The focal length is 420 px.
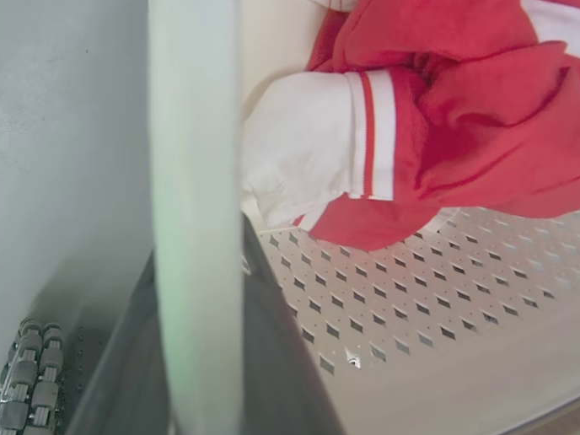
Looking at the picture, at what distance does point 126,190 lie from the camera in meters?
0.426

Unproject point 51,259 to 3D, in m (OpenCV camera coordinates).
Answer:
(-0.260, 0.047, 0.419)

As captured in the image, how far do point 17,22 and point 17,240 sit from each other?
22.2 centimetres

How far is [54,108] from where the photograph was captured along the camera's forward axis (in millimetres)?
379

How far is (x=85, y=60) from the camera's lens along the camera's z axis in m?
0.375

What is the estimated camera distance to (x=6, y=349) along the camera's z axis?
1.435 feet

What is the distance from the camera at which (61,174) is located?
39.8 cm

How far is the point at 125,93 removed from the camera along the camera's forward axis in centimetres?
40.2

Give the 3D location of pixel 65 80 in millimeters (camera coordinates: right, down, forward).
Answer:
(-223, -137, 374)

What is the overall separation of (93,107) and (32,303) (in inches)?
9.15

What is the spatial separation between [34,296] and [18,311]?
2.8cm

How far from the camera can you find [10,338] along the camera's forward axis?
17.18 inches

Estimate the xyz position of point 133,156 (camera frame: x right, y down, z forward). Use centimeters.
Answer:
(-16.8, -6.6, 42.2)

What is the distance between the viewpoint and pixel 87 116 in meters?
0.394

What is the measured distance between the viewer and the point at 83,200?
41.2 centimetres
